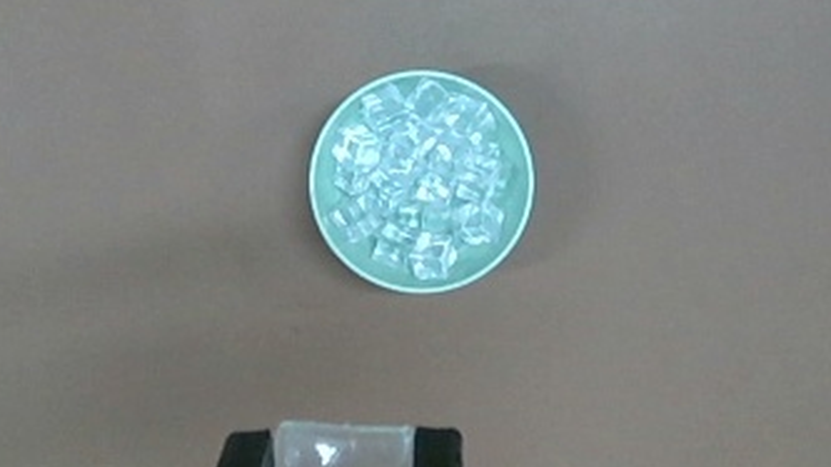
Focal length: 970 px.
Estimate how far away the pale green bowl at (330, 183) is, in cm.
58.6
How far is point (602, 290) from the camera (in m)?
0.632
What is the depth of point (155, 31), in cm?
62.3
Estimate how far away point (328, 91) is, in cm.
62.4
